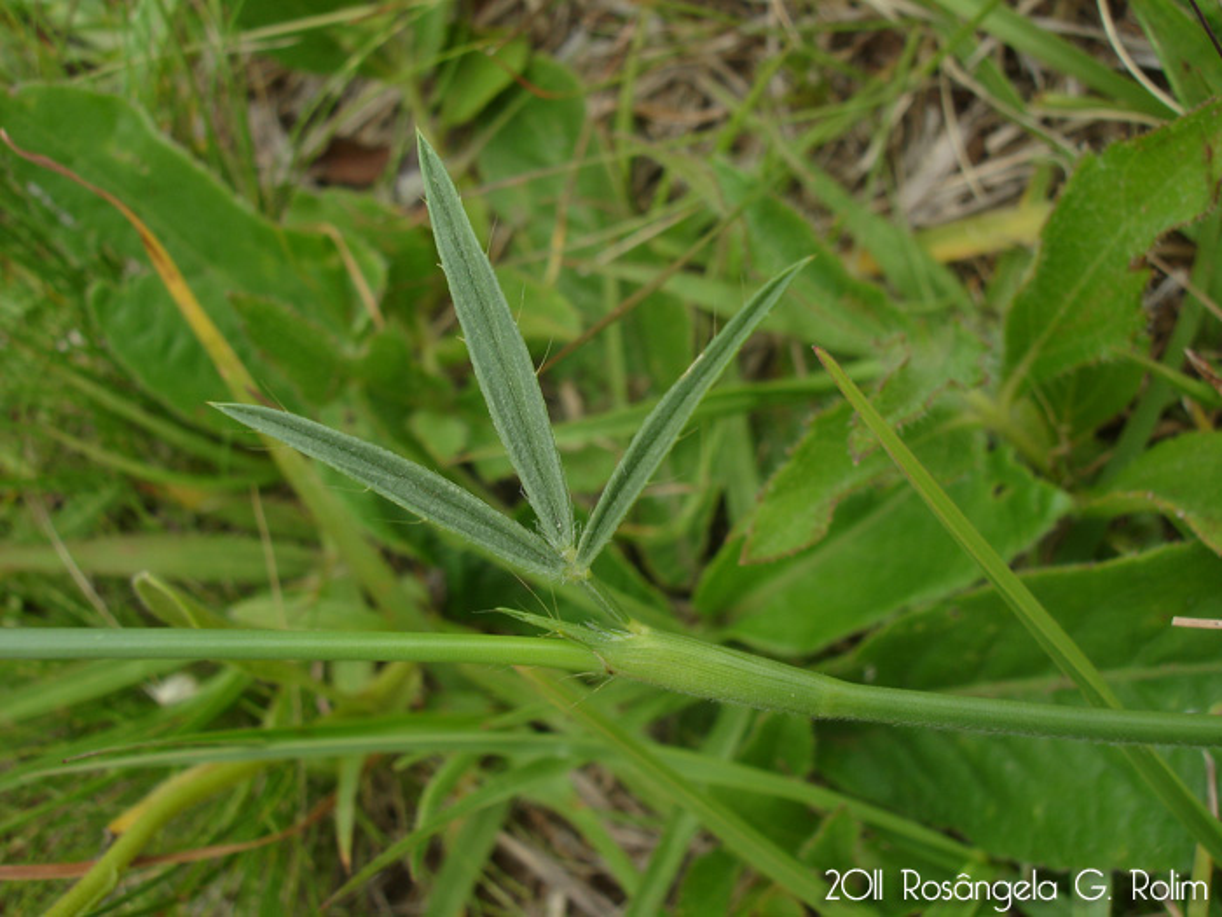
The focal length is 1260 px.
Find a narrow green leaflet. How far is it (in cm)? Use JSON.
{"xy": [500, 357], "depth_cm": 9.1}
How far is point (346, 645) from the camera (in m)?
0.085
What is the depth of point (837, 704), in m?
0.091
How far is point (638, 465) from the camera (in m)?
0.091
